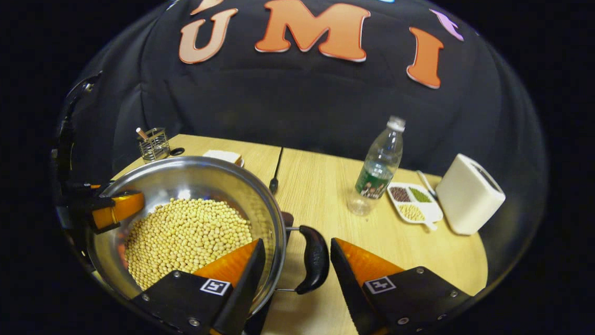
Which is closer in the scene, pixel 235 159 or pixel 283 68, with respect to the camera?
pixel 235 159

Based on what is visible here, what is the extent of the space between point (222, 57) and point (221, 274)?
26.51 inches

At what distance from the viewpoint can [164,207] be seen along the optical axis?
20.7 cm

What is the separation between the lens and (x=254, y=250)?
4.49 inches

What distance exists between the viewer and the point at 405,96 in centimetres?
46.7

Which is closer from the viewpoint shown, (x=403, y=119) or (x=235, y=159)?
(x=235, y=159)

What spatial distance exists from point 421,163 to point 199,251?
2.728 ft

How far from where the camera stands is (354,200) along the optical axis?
1.125 feet

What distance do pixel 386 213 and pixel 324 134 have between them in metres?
0.383

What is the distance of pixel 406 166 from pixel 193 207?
30.14 inches

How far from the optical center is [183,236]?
0.172 meters

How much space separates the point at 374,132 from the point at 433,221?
413 mm

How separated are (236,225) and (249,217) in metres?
0.023

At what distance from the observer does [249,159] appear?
0.482 m

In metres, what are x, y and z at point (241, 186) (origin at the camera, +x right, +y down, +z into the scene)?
(-0.075, 0.029, 0.212)

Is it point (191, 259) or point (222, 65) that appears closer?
point (191, 259)

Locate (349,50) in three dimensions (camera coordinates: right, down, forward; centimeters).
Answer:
(17.1, -43.4, 40.0)

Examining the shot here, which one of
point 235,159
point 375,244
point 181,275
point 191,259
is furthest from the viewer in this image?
point 235,159

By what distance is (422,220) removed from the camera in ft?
0.988

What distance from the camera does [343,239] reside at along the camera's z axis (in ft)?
0.939

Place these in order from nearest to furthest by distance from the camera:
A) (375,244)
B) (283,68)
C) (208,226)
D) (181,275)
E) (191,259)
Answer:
1. (181,275)
2. (191,259)
3. (208,226)
4. (375,244)
5. (283,68)

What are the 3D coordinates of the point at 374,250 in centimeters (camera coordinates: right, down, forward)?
(14.9, 18.0, 26.1)

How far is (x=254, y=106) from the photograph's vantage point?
1.842ft
